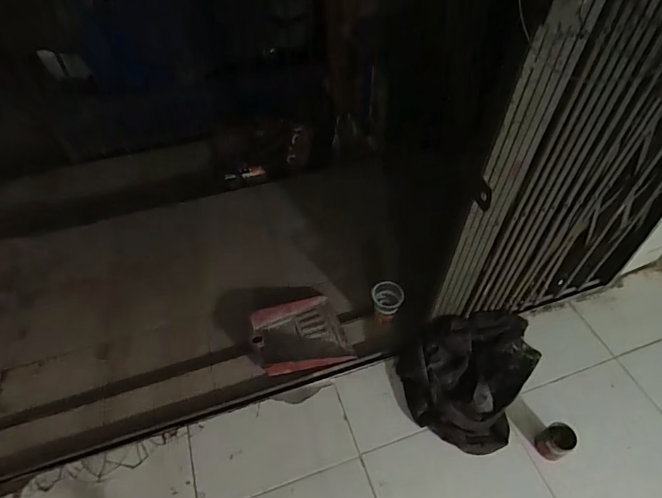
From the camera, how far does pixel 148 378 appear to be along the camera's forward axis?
130.8 centimetres

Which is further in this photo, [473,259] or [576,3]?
[473,259]

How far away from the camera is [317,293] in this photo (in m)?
1.506

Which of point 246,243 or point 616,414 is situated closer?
point 616,414

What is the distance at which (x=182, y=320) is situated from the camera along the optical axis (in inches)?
57.50

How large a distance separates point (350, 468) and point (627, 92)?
1024 millimetres

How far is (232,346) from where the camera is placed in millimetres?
1344

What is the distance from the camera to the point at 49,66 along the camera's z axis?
236.8 cm

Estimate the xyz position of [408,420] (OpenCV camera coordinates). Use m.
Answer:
(0.206, 0.459, 1.152)

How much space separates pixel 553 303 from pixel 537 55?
1.005 m

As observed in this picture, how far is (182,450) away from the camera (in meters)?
1.117

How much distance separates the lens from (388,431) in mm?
1141

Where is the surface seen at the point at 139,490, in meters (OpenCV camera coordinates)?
(-0.470, 0.592, 1.058)

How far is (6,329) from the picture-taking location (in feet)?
4.969

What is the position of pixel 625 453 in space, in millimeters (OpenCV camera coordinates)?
(769, 532, 1120)

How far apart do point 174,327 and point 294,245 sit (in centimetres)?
80.3

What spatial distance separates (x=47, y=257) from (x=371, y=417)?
1.510 m

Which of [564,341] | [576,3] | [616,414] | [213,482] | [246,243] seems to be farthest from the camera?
[246,243]

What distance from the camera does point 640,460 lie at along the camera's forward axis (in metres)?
1.107

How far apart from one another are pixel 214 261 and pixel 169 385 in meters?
0.974

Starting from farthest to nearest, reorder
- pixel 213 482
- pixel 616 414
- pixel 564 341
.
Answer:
pixel 564 341
pixel 616 414
pixel 213 482

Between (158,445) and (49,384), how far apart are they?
519 mm

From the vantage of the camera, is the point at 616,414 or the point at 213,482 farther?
the point at 616,414
